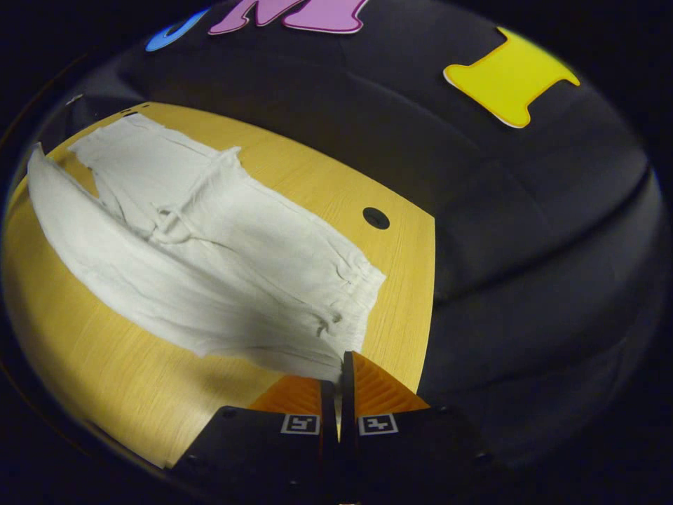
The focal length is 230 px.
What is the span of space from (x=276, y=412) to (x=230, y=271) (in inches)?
6.50

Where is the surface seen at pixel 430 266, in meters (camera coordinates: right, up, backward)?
(0.160, -0.027, -0.357)

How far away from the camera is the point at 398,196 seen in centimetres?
47.6

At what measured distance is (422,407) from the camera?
0.066 metres

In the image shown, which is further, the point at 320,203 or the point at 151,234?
the point at 320,203

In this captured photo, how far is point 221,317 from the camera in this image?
167 millimetres

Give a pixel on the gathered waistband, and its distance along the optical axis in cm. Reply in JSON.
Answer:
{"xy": [352, 291], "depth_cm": 24.8}

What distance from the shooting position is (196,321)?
152mm

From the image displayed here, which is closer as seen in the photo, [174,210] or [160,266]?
[160,266]

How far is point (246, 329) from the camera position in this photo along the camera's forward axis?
0.561 feet

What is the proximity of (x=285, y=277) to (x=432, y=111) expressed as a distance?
0.387 m

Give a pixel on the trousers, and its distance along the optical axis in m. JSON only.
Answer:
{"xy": [194, 259], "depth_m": 0.189}

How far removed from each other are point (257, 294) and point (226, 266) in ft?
0.149

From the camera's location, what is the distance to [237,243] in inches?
8.95

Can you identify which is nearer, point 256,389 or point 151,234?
point 256,389

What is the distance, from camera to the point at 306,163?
1.346 ft

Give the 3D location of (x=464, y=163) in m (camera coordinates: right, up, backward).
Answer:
(0.243, 0.195, -0.346)

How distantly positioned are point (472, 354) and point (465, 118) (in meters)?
0.536

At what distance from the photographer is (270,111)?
400mm
